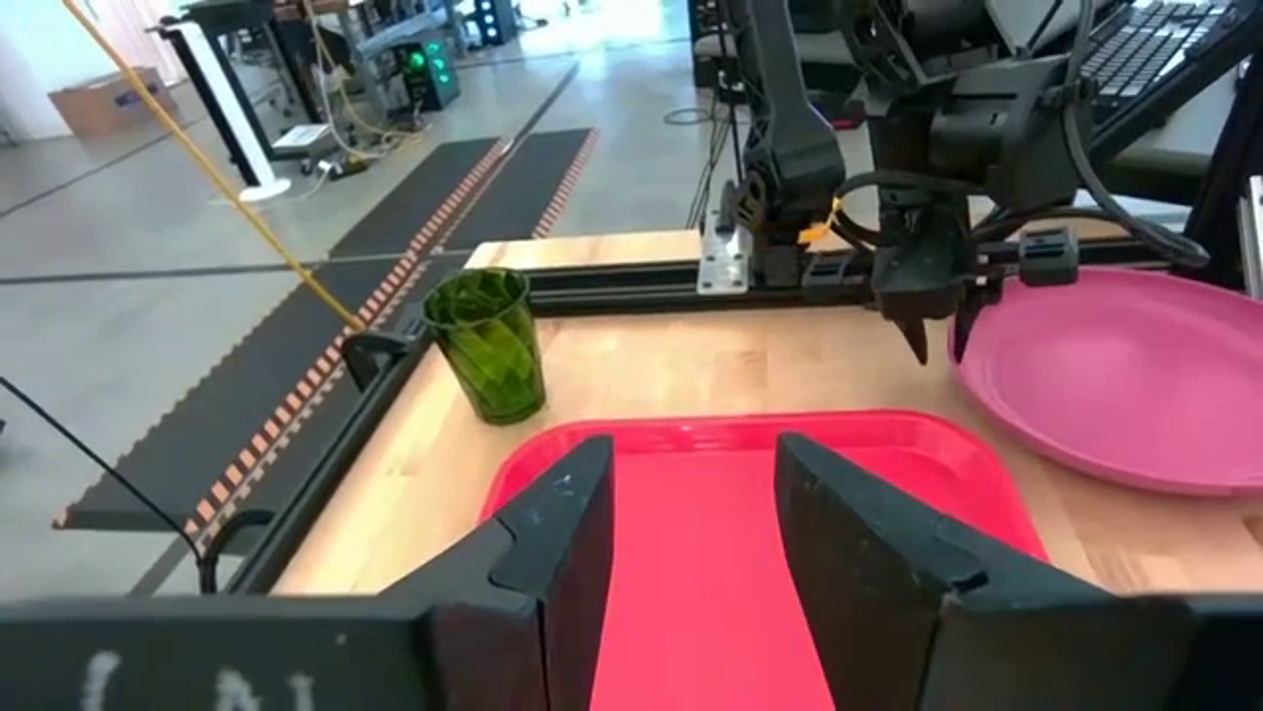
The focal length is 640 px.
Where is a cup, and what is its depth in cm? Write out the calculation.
Position in the image: (480, 318)
Edge pixels: (471, 271), (495, 423)
Apparent span = √((495 - 471)² + (423 - 271)²) = 154 px
Real span ≈ 13.0 cm
Distance from the camera = focal length · real span / apparent span = 640 · 13.0 / 154 = 54.0 cm
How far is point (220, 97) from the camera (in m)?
3.527
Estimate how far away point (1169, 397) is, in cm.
46.0
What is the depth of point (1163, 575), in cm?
36.1
